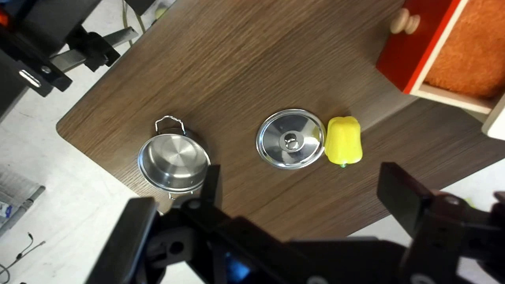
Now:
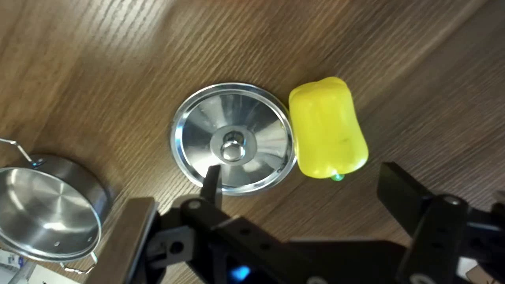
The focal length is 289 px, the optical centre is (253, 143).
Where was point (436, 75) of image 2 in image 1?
[398, 123]
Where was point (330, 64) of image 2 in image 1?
[351, 109]
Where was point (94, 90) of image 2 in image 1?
[226, 99]
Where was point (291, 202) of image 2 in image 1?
[311, 177]
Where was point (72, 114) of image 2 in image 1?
[208, 110]
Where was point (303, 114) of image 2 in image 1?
[334, 132]
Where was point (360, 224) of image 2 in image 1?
[345, 194]
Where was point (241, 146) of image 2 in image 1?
[297, 142]
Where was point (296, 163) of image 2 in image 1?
[320, 155]
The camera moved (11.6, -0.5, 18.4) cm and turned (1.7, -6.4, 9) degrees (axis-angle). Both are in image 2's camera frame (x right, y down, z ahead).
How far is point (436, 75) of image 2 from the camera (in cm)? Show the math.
Same point in image 1: (398, 123)
Lens distortion: small
Corrected for the turn = (398, 123) rotated by (-1.7, 6.4, -9) degrees = (436, 104)
Disparity in y = 104 - 75 = 29 px
Pixels from centre = 104 - 143 = -39 px
Depth = (focal length * move down - pixels from centre * move ahead) / disparity = (289 * (-0.5) - (-39) * 18.4) / 29 = (-144.5 - (-717.6)) / 29 = 573.1 / 29 = 19.8 cm
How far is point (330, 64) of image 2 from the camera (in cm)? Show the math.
Same point in image 1: (351, 109)
Lens distortion: small
Corrected for the turn = (351, 109) rotated by (-1.7, 6.4, -9) degrees = (382, 98)
Disparity in x = 382 - 330 = 52 px
Pixels from centre = 382 - 253 = 129 px
Depth = (focal length * move right - pixels from centre * move ahead) / disparity = (289 * 11.6 - 129 * 18.4) / 52 = (3352.4 - 2373.6) / 52 = 978.8 / 52 = 18.8 cm
